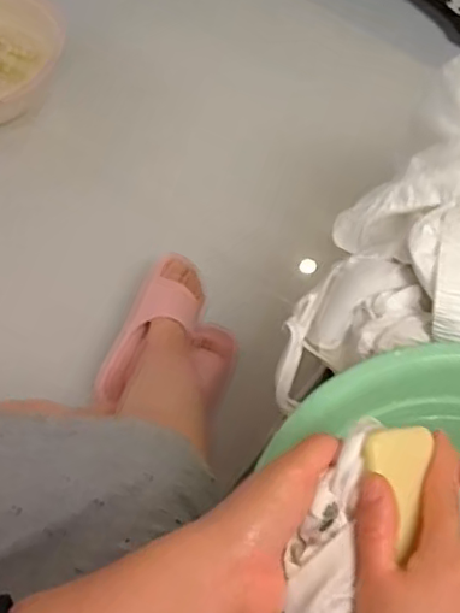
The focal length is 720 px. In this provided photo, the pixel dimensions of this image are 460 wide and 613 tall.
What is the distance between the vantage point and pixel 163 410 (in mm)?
823

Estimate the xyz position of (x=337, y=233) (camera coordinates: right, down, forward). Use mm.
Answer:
(116, -82, 804)

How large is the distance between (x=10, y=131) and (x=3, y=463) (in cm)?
92.1

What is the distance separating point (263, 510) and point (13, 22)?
1.268m

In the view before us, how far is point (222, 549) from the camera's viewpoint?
1.226 ft

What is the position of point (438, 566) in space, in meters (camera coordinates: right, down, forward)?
(0.105, 0.132, 0.380)

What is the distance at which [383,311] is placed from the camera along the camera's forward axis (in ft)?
2.181

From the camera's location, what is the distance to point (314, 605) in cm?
38.7

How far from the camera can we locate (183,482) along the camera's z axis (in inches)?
22.51

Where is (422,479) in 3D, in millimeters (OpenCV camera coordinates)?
(106, 97, 416)

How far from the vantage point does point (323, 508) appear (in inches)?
15.94

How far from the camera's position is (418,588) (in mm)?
375

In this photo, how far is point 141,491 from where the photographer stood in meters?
0.549

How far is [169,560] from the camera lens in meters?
0.371
